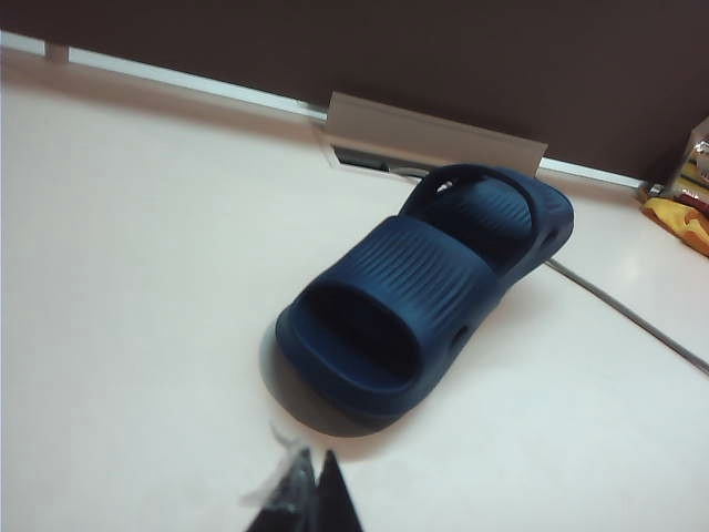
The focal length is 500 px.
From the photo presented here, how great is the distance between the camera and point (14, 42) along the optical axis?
57.5cm

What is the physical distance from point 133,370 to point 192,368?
1.24 inches

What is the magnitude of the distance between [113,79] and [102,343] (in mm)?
430

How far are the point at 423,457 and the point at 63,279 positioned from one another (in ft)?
0.821

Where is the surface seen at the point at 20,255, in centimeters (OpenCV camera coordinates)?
(-22.1, -0.8, 32.6)

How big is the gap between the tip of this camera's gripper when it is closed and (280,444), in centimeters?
19.4

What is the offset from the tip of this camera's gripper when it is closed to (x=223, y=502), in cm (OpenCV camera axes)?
(-5.8, 7.4, 14.6)

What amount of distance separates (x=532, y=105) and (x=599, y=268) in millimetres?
294

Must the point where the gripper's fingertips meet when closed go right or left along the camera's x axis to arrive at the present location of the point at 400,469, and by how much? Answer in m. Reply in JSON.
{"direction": "right", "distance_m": 0.030}

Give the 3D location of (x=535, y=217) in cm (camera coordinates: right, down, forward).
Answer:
(12.8, -3.7, 37.7)

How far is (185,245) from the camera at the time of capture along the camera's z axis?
390 millimetres

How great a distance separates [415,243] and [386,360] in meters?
0.092

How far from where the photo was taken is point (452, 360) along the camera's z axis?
35.9 cm

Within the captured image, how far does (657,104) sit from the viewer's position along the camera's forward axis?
2.723 feet

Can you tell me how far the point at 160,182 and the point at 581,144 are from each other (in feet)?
2.243

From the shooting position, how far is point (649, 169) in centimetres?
92.1

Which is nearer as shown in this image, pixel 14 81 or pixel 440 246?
pixel 440 246

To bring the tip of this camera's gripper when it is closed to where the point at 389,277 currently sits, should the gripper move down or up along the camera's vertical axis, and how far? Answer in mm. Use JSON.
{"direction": "up", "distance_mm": 31}

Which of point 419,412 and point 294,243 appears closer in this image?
point 419,412

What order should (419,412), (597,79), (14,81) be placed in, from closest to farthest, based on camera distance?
(419,412) → (14,81) → (597,79)

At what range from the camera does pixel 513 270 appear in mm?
386

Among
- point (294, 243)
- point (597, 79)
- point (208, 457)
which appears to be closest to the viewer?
point (208, 457)

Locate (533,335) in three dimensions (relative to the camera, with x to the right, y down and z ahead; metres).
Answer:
(0.151, 0.060, 0.448)

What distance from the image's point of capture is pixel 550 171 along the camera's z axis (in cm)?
87.3

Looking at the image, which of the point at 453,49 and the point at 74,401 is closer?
the point at 74,401

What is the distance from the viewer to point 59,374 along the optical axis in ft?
0.876

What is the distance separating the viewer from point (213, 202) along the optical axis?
45.2 centimetres
